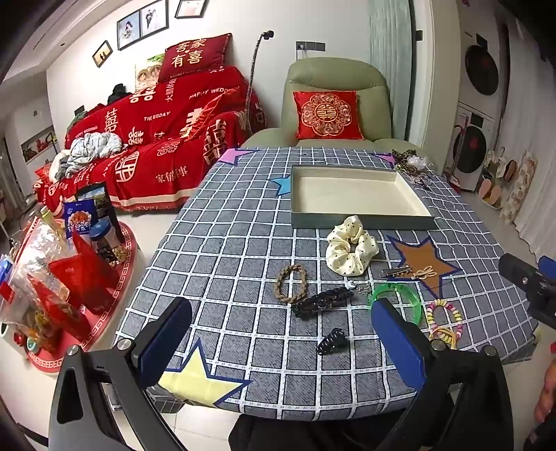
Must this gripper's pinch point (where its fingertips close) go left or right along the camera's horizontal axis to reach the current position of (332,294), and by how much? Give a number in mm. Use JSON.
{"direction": "right", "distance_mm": 69}

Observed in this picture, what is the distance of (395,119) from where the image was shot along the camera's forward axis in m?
1.21

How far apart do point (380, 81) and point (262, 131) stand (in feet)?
3.30

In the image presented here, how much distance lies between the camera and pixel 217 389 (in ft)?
0.60

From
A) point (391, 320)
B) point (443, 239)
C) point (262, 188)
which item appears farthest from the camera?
point (262, 188)

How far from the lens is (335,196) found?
453mm

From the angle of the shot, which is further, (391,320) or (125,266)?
(125,266)

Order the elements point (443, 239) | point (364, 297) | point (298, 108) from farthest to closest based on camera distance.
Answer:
point (298, 108)
point (443, 239)
point (364, 297)

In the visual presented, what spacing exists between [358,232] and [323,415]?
0.26 meters

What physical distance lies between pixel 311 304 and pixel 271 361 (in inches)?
3.45

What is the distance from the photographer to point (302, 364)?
8.18 inches

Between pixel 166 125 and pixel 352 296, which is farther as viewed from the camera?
pixel 166 125

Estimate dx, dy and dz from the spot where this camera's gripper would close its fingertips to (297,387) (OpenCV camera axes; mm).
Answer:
(18, 125, 57)

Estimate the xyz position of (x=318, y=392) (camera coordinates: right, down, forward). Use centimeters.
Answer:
(4.1, 16.5, 18.1)

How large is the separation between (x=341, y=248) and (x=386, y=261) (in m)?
0.08

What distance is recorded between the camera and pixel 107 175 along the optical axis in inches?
45.73

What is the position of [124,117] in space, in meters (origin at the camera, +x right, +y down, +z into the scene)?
(-1.506, -1.162, 1.407)

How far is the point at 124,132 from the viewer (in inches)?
57.58

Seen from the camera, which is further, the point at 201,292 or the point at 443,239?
the point at 443,239

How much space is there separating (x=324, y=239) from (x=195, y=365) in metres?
0.28

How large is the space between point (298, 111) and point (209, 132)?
57.2cm

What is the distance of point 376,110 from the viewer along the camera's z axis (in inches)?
46.03

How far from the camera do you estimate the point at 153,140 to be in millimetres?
1502

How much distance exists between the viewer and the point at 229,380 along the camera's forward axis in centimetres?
19.3

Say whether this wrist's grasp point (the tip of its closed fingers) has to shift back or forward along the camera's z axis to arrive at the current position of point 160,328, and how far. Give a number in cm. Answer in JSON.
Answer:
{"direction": "back", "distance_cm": 5.5}

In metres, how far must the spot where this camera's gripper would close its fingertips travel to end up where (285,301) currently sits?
0.15

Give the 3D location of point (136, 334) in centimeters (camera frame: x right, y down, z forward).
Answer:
(-19.9, 13.4, 22.5)
